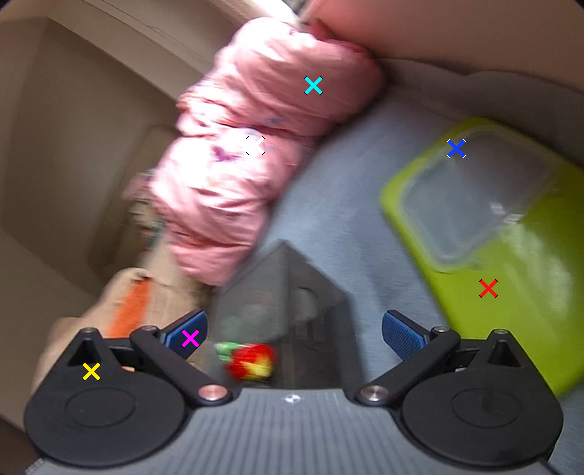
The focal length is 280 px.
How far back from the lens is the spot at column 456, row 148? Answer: about 34.1cm
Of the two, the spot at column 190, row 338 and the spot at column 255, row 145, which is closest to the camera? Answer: the spot at column 190, row 338
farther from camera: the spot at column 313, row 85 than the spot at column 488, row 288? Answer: yes
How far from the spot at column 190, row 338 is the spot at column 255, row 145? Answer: about 64.0cm
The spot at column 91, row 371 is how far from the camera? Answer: about 5.3cm
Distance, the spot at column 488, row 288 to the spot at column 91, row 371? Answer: about 27.2cm
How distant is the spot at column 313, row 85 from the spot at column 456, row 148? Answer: about 38.6cm
